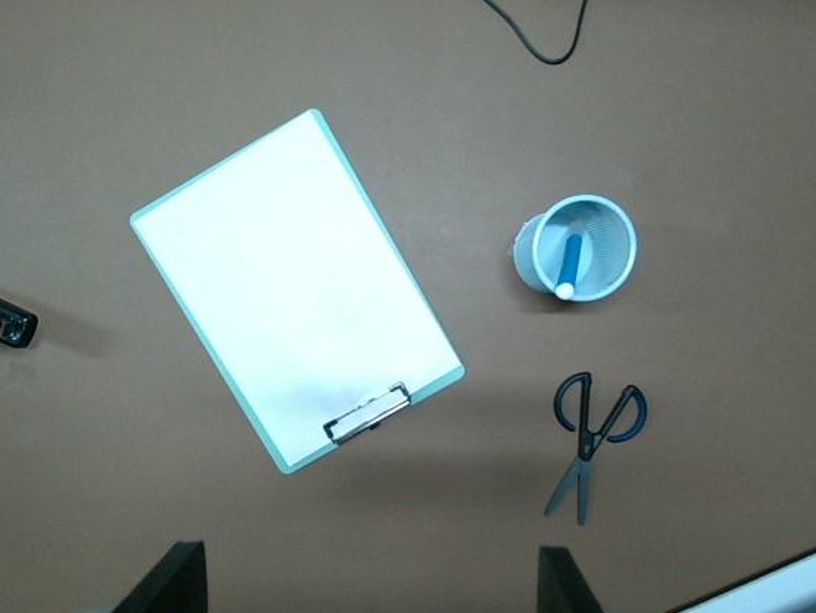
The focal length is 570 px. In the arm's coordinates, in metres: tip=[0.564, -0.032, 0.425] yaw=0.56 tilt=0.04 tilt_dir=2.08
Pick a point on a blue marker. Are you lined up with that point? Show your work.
Blue marker: at (565, 286)
Spot straight below the gripper: (399, 380)
Gap right in the picture: about 0.140 m
Gap up in the picture: about 0.089 m
Picture right, in the arm's axes = (cos(yaw), sin(yaw)) = (cos(0.56), sin(0.56)) = (0.847, 0.531)
Picture up, in the arm's axes = (-sin(yaw), cos(yaw)) = (-0.531, 0.847)
Move = gap right * picture right + gap up * picture up = 0.140 * (0.847, 0.531) + 0.089 * (-0.531, 0.847) = (0.071, 0.150) m
New position = tip + move = (0.564, -0.032) + (0.071, 0.150) = (0.635, 0.118) m
Length of the move = sqrt(0.071^2 + 0.150^2) = 0.166 m
Lined up (within 0.02 m)? 0.166 >= 0.02, so no
